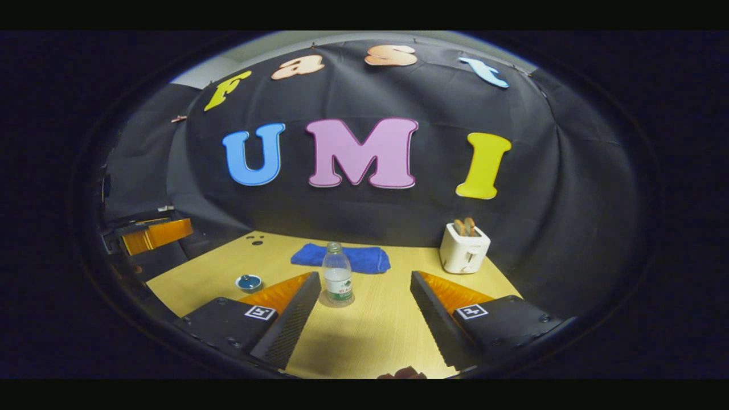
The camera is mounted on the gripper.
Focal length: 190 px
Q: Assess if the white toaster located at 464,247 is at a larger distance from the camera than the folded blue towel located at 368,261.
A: nope
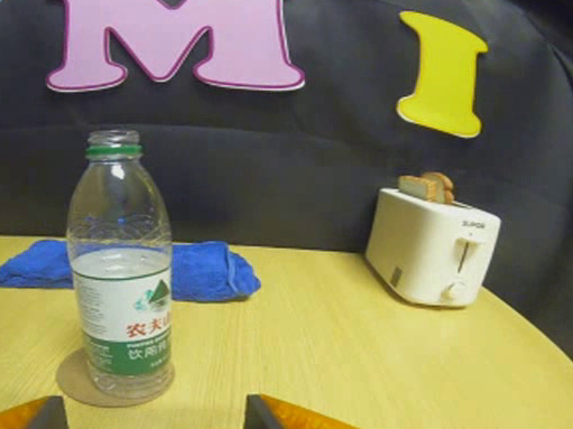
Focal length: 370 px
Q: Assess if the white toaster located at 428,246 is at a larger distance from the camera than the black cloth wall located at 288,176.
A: nope
